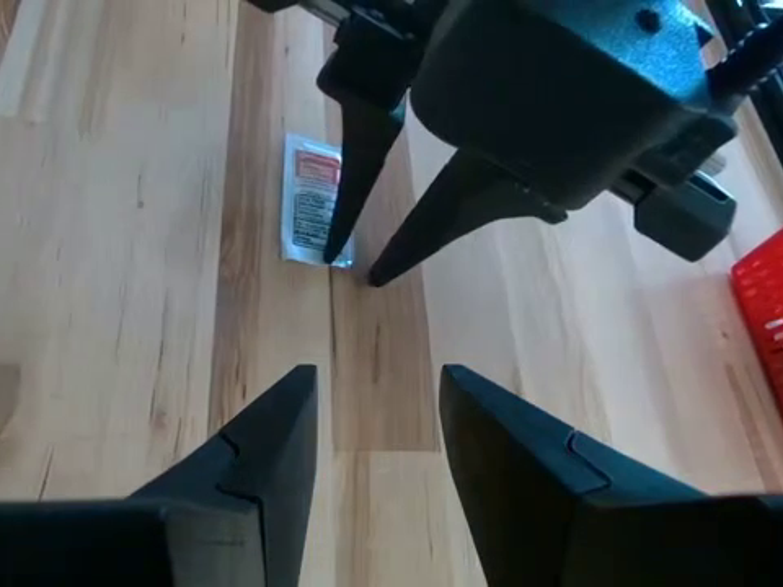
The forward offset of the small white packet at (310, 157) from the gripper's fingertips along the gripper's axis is 5.8 in.
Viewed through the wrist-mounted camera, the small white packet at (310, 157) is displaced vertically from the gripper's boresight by 1.2 in up.
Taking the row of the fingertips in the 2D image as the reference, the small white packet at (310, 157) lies above it.
